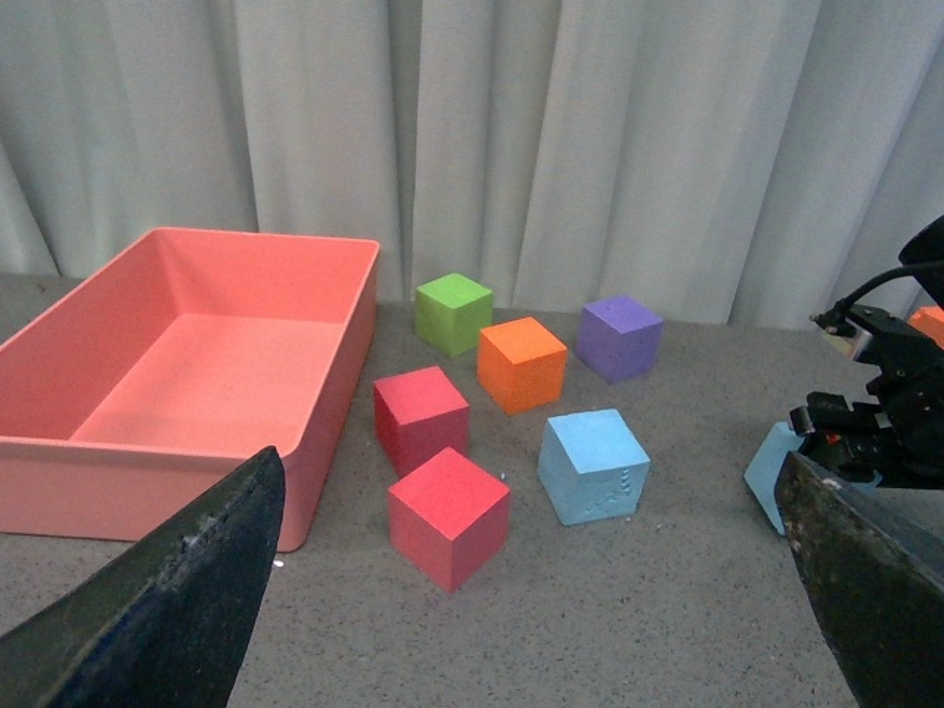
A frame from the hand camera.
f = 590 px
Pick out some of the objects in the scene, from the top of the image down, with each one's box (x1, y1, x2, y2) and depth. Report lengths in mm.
pink plastic bin: [0, 229, 379, 552]; 604 mm
green cube: [414, 273, 493, 357]; 599 mm
purple cube: [577, 295, 664, 384]; 575 mm
orange cube: [909, 307, 944, 348]; 633 mm
orange cube: [478, 317, 566, 414]; 526 mm
red cube: [373, 366, 469, 478]; 456 mm
red cube: [388, 448, 510, 593]; 374 mm

